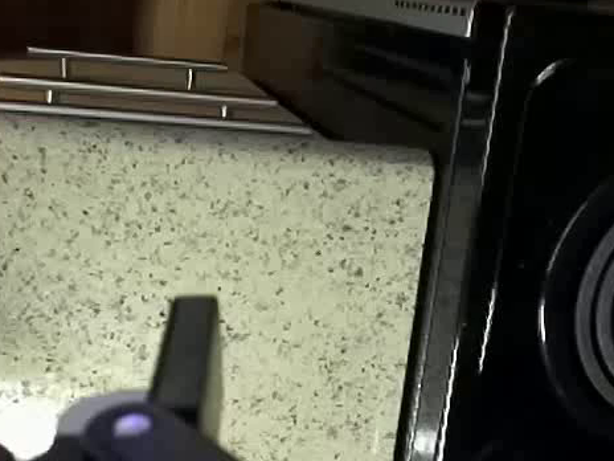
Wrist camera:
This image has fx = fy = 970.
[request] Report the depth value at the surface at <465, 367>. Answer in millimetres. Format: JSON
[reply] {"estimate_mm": 528}
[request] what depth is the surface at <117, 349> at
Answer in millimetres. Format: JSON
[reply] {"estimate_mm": 544}
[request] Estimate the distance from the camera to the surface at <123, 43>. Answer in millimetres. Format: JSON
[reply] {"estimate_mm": 1311}
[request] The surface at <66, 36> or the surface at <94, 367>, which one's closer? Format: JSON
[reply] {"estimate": "surface at <94, 367>"}
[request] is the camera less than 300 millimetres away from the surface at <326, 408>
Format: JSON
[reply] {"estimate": false}
